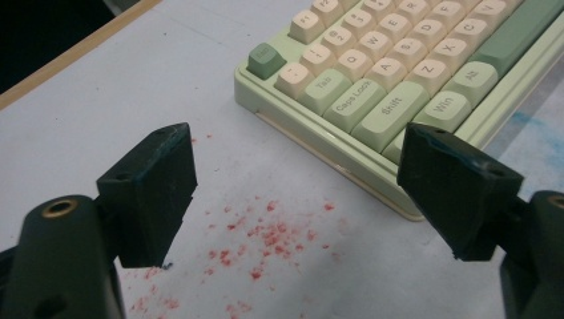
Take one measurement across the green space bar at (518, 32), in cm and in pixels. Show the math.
Physical size ~ 1.8 cm
Edge pixels: (505, 20), (530, 44)
Size in pixels = sqrt((530 - 505)**2 + (44 - 20)**2) = 35 px
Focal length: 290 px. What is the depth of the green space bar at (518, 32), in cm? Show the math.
Depth = focal length * physical size / size in pixels = 290 * 1.8 / 35 = 14.9 cm
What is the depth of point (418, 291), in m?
0.122
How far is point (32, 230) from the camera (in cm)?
6.2
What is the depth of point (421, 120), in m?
0.136
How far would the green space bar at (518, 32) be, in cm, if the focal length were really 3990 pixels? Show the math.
Depth = focal length * physical size / size in pixels = 3990 * 1.8 / 35 = 205.2 cm
